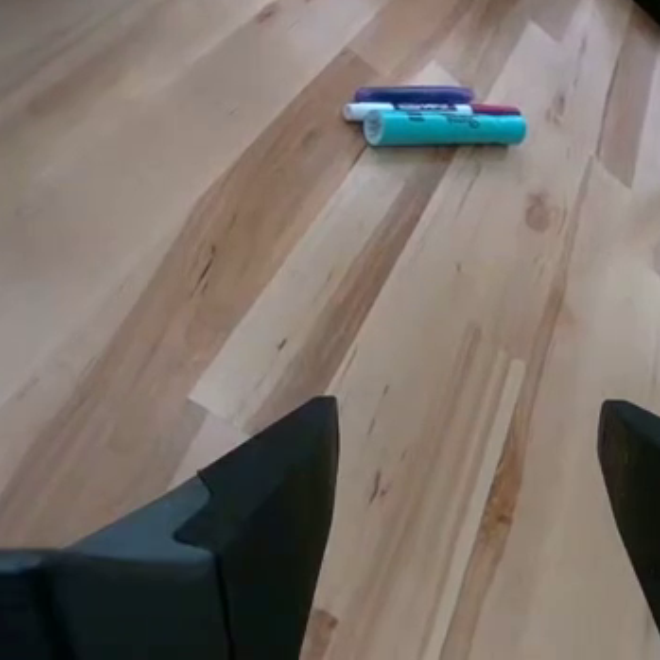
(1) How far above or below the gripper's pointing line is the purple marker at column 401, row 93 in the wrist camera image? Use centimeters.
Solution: 6.1cm up
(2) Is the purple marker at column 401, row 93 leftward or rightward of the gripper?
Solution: left
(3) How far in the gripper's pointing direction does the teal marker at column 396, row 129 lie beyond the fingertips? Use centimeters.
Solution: 24.9cm
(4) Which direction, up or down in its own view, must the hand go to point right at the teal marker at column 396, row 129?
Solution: up
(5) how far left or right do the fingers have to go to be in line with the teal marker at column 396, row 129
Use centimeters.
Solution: 2.6cm to the left
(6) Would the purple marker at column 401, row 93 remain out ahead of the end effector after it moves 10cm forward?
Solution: yes
